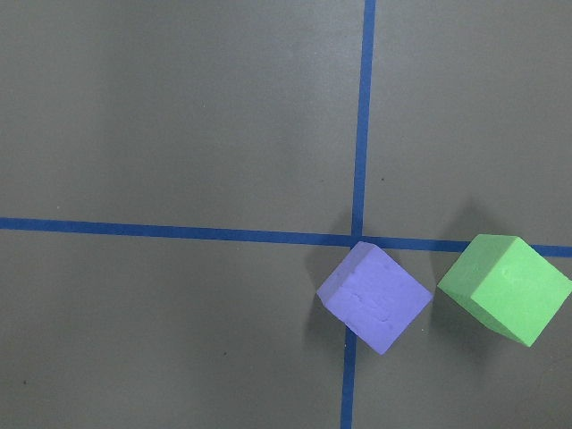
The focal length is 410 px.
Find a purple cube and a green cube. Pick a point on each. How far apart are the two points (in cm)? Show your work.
Purple cube: pixel (368, 292), depth ≈ 30.7 cm
Green cube: pixel (501, 281), depth ≈ 31.0 cm
Difference in the image plane ≈ 10.1 cm
Depth difference = 31.0 - 30.7 = 0.3 cm
Distance = √(difference in the image plane² + depth difference²) = √(10.1² + 0.3²) = 10.1 cm
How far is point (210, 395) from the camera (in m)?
0.360
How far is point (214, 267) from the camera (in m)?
0.362
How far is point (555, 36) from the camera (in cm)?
37.6
